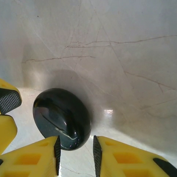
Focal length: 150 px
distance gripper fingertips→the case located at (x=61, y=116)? Around 20 mm to the case located at (x=61, y=116).
